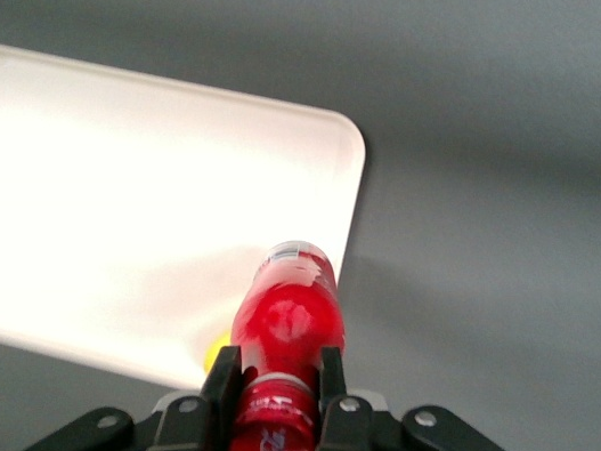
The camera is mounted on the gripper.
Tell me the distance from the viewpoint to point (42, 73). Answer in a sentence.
From the viewpoint of this photo, point (42, 73) is 15.4 inches away.
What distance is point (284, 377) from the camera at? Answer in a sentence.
Looking through the camera, point (284, 377) is about 5.1 inches away.
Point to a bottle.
(282, 339)
